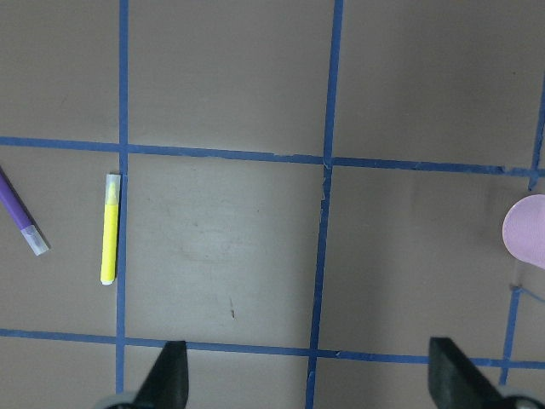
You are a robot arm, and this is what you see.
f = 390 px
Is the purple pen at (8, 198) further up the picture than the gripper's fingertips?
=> Yes.
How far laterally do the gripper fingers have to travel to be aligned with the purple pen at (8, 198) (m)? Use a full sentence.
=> The lateral move that lines the hand up with the purple pen at (8, 198) is 0.326 m left.
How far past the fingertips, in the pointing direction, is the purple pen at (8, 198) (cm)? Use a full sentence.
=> The gripper's remaining advance to be level with the purple pen at (8, 198) is 30.4 cm.
